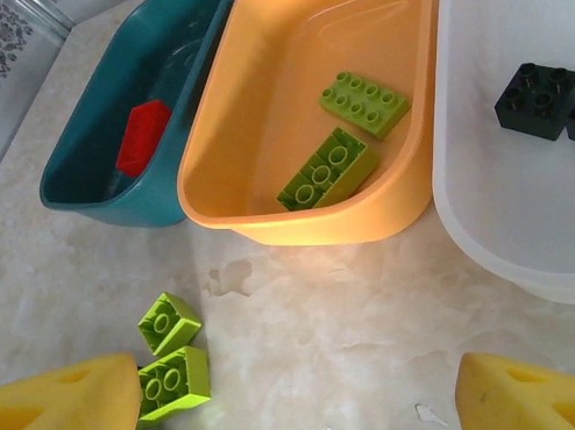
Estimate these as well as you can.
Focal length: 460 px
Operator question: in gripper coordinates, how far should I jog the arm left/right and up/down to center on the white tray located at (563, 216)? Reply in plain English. To center the white tray located at (563, 216) on the tool axis, the gripper moves 131 millimeters right and 30 millimeters down.
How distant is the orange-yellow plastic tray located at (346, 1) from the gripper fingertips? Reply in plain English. About 357 millimeters straight-line.
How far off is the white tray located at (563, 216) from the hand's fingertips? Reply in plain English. The white tray located at (563, 216) is 185 millimeters away.
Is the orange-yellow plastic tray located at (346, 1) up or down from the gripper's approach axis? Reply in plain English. In the gripper's frame, pointing straight at the orange-yellow plastic tray located at (346, 1) requires the gripper to move up.
